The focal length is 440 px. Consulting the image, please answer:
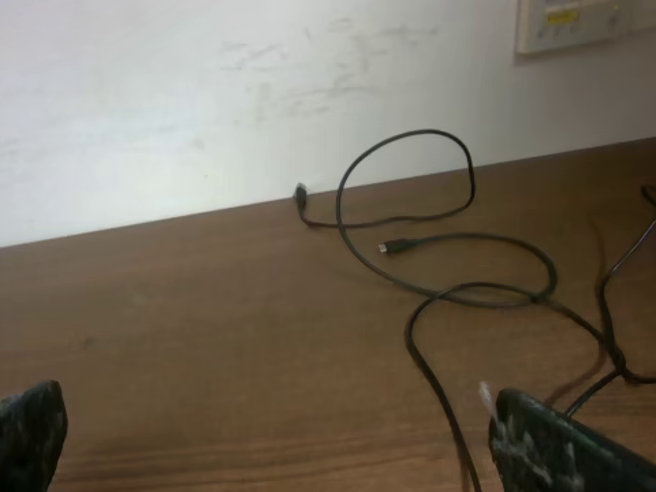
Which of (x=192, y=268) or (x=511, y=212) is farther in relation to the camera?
(x=511, y=212)

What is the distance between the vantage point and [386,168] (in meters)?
0.630

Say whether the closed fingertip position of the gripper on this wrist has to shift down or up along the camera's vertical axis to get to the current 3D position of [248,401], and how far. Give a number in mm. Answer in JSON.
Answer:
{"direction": "down", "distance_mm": 78}

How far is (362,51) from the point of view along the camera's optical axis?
549 mm

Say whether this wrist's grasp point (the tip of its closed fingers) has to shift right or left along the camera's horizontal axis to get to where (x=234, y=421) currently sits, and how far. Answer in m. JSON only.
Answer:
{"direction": "left", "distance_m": 0.055}

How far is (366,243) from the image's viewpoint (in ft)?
1.624

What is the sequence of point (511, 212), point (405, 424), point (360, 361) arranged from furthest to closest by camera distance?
point (511, 212) > point (360, 361) > point (405, 424)

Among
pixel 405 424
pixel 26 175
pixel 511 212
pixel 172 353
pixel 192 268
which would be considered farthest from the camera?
pixel 26 175

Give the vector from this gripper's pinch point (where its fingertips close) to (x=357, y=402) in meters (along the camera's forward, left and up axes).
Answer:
(0.215, -0.030, -0.073)

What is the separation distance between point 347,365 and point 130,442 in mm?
164

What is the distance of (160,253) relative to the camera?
530 millimetres

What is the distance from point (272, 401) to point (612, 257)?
0.331 meters

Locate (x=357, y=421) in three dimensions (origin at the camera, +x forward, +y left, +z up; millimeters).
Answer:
(296, -19, -116)

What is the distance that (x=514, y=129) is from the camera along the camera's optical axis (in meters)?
0.627

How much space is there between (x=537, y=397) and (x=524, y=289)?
0.388ft

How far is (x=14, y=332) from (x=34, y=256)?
18.5 cm

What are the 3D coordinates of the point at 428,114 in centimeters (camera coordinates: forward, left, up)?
(60.0, -13.0, 17.4)

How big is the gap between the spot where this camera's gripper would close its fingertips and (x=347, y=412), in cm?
22.4

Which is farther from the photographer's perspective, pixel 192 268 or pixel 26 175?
pixel 26 175

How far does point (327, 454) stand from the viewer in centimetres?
27.6

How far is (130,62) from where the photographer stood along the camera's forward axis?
51.6cm

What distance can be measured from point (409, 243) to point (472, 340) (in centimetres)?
15.1

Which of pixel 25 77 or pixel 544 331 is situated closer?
pixel 544 331

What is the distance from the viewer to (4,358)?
1.261 feet

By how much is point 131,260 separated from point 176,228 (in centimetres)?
8.1

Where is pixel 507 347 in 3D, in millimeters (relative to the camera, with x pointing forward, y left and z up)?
(341, -131, -75)

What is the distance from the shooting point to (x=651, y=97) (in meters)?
0.633
